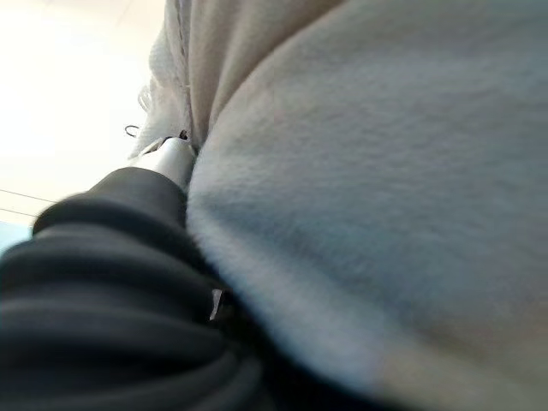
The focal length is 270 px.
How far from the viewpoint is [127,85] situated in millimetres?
1331

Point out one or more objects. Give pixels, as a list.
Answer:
- cushion (384, 172)
